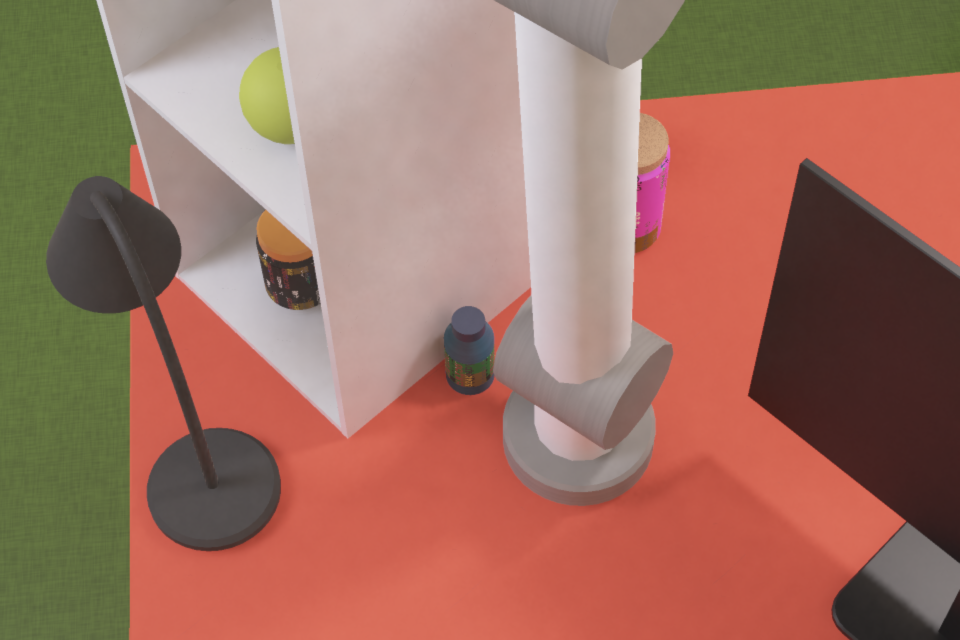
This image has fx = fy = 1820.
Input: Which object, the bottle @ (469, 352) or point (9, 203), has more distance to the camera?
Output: point (9, 203)
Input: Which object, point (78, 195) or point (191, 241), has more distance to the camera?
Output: point (191, 241)
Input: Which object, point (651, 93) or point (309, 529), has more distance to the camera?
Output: point (651, 93)
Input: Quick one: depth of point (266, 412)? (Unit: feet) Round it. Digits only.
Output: 5
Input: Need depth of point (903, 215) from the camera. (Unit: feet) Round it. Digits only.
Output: 6
